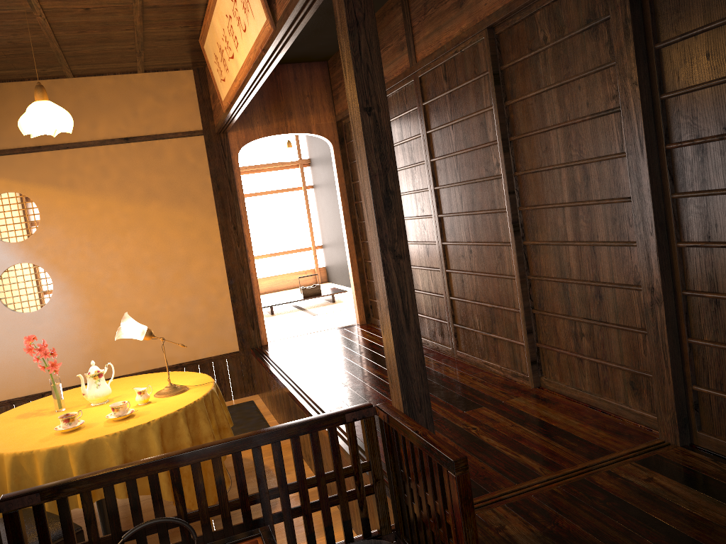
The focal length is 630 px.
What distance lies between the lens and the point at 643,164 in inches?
97.7

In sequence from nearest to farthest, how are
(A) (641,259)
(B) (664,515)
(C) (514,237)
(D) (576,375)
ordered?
(B) (664,515) < (A) (641,259) < (D) (576,375) < (C) (514,237)

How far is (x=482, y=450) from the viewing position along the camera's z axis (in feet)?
9.17

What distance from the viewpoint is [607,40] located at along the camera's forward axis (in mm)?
2653

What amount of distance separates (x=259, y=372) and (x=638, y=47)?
13.6 ft

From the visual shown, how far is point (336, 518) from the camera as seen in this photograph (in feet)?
10.8

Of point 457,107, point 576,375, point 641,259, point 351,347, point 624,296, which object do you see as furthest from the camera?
point 351,347

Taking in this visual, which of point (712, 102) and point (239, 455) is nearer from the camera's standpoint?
point (239, 455)

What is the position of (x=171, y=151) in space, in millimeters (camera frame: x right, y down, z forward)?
(-1710, -916, 5604)

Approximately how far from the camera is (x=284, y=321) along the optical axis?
7142 mm

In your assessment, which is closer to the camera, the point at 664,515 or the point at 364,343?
the point at 664,515

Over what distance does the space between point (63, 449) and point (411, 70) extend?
3104 mm

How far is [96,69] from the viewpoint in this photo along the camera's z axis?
5.24 metres

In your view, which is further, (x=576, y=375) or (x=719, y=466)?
(x=576, y=375)

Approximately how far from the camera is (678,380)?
253 cm

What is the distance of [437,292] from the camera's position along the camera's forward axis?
15.0ft

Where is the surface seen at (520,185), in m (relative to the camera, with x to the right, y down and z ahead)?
(0.86, -0.38, 3.43)

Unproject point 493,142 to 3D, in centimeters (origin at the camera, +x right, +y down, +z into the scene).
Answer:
(73, -62, 351)

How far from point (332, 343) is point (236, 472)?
3625 millimetres

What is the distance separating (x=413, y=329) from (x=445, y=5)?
239 centimetres

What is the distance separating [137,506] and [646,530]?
1.57 m

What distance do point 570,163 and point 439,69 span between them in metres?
1.35

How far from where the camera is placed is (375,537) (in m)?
2.08
